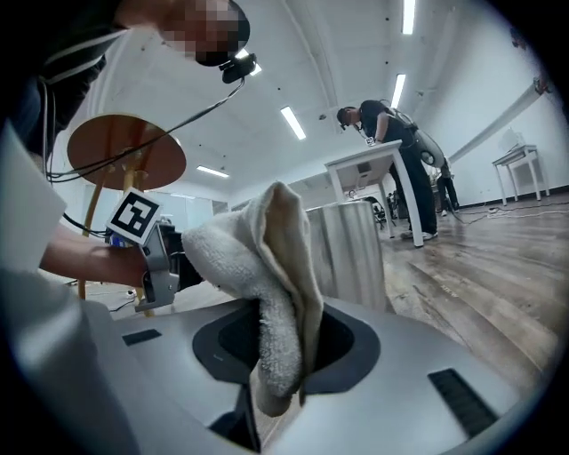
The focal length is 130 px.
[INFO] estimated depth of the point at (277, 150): 4776 millimeters.
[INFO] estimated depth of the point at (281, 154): 4830 millimeters.
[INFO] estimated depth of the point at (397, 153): 711 millimeters.
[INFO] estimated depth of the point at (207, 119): 2709 millimeters.
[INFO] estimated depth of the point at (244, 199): 5809 millimeters.
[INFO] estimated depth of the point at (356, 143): 3810 millimeters.
